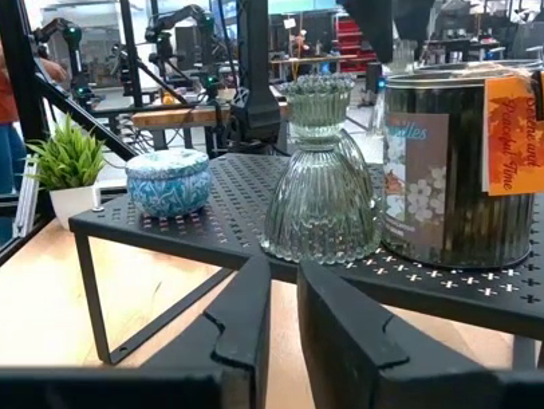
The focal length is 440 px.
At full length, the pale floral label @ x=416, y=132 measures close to 65 mm.
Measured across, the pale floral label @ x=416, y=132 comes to 32 mm.
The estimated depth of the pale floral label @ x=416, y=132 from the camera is 202 mm.
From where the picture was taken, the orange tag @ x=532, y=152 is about 182 mm away.
